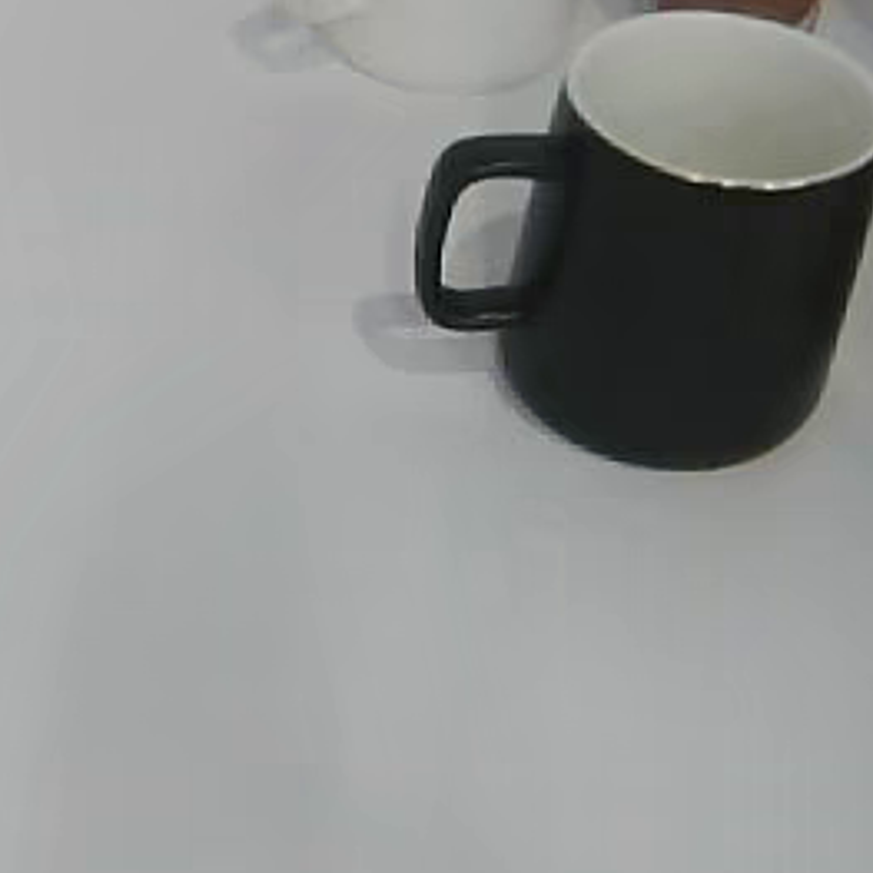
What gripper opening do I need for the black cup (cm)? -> 10.6
